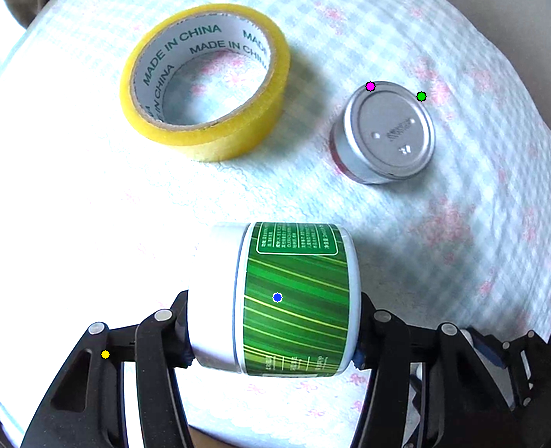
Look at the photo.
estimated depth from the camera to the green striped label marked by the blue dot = 6.7 cm
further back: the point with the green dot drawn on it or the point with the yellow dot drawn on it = the point with the green dot drawn on it
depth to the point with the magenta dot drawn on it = 9.7 cm
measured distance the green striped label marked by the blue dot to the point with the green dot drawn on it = 16.4 cm
